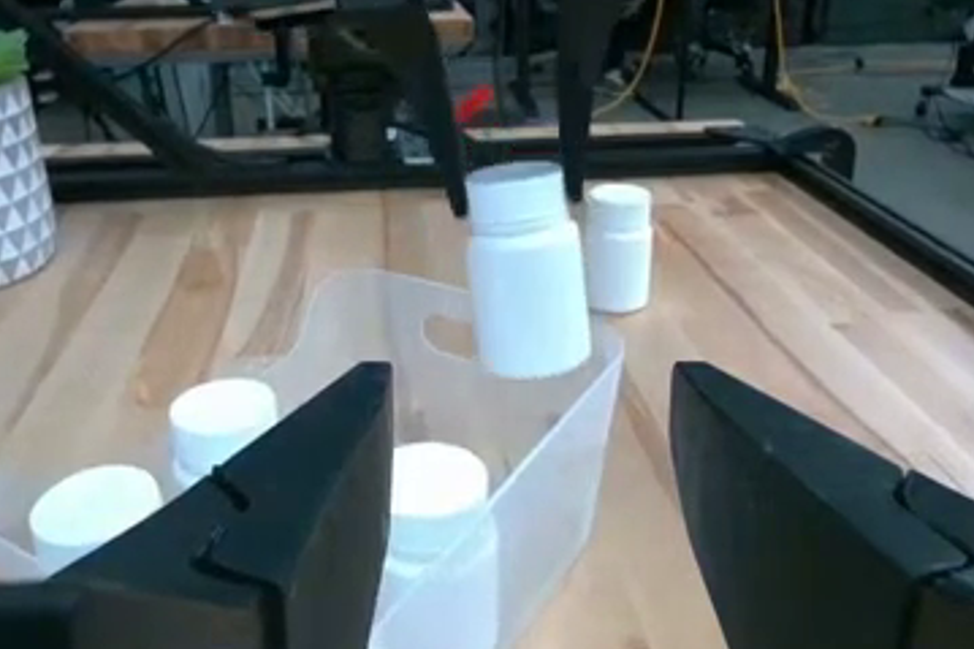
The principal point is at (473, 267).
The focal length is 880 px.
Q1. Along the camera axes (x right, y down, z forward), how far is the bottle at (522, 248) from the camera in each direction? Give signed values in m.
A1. (0.018, -0.006, 0.294)

